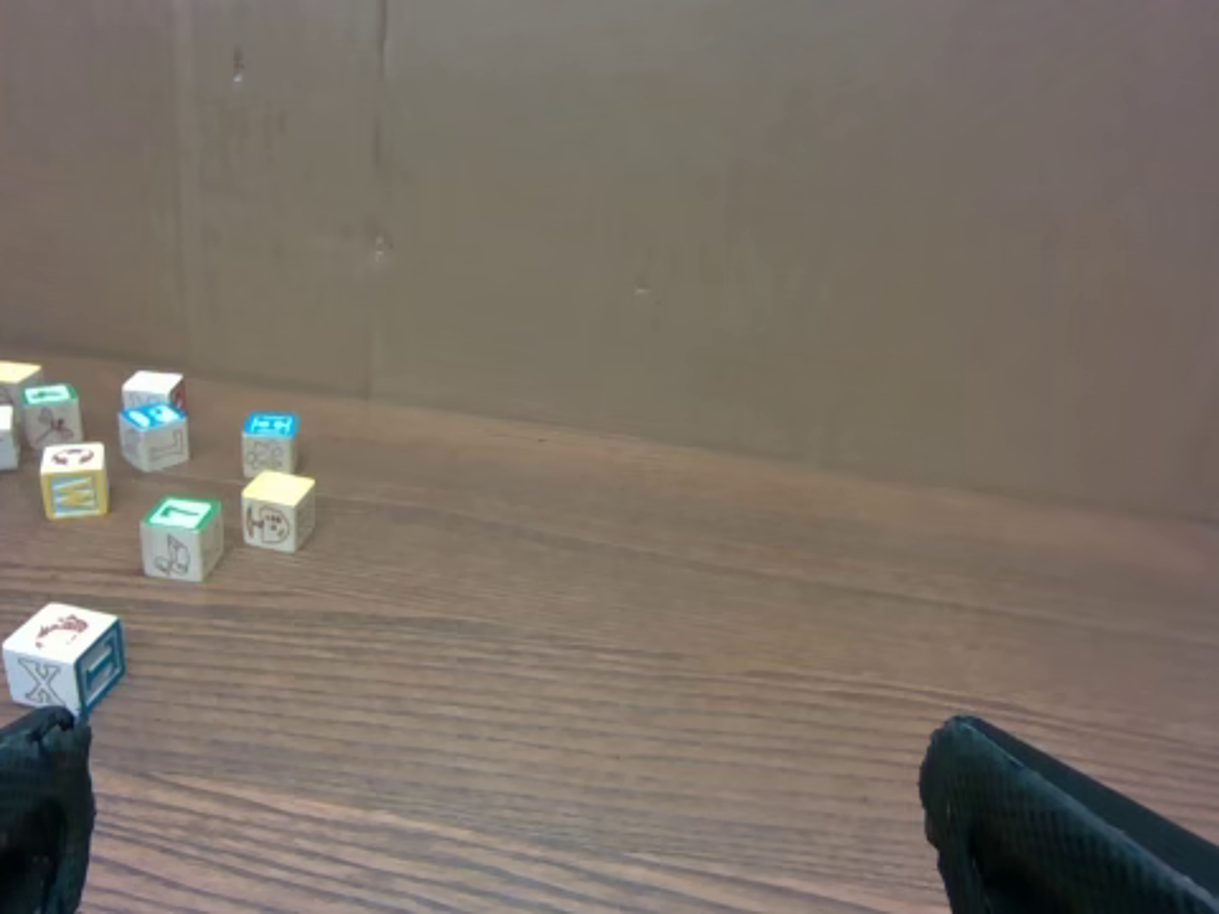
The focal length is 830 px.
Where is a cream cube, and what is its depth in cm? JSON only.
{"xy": [151, 422], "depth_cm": 49.7}
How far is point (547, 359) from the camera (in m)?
0.624
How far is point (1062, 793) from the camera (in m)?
0.073
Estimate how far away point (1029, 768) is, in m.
0.078
